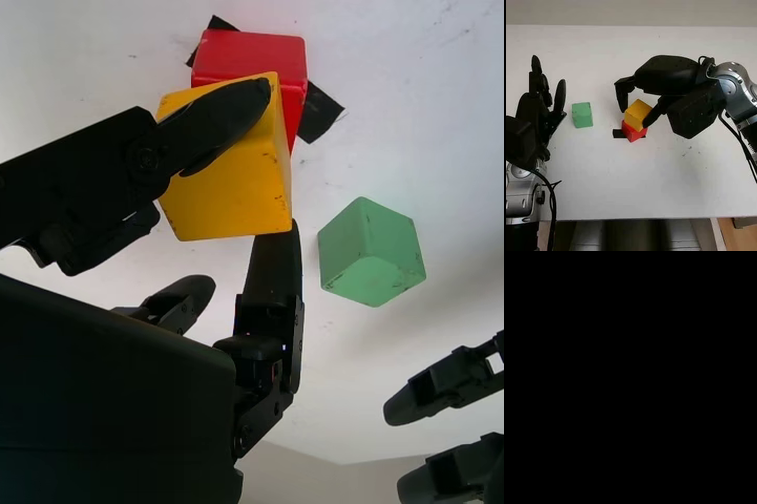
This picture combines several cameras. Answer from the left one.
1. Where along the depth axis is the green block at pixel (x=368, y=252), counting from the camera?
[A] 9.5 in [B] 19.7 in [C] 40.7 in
[A]
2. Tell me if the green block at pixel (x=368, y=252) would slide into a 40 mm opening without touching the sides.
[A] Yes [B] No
[B]
